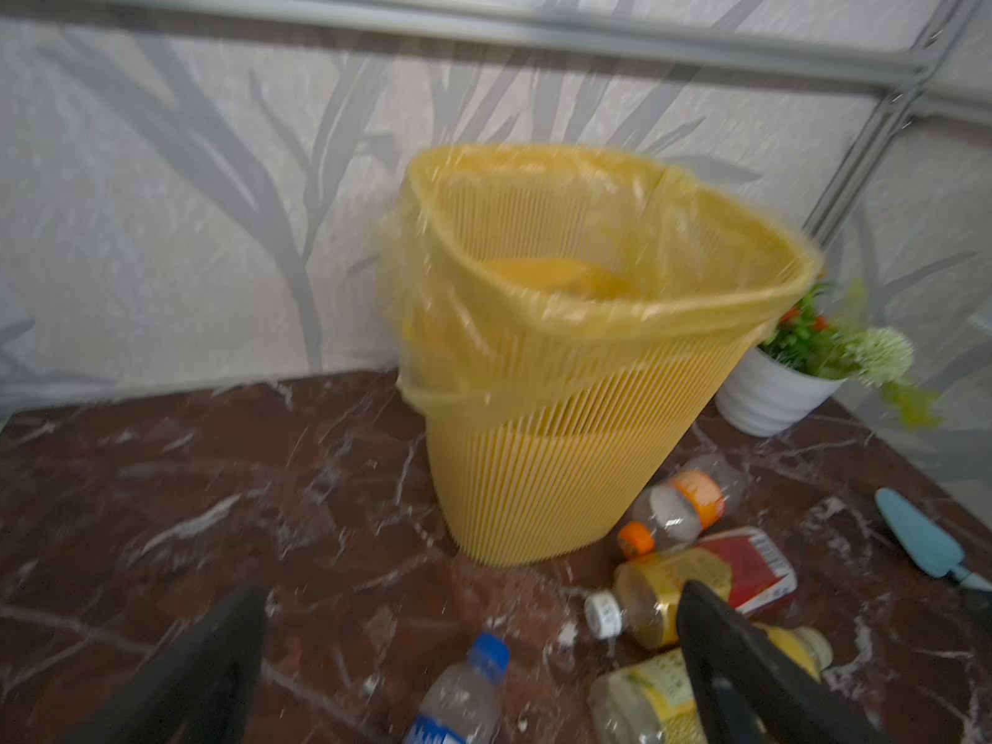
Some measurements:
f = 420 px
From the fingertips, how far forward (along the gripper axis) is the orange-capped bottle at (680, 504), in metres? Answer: 0.252 metres
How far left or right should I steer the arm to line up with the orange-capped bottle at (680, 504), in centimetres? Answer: 21.4 centimetres right
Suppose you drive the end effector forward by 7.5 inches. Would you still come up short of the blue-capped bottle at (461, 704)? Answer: nope
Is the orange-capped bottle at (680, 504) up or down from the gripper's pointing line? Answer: down
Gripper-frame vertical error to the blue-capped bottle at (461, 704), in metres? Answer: 0.234 metres down
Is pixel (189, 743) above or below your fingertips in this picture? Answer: below
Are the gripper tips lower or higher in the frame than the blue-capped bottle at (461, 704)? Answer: higher
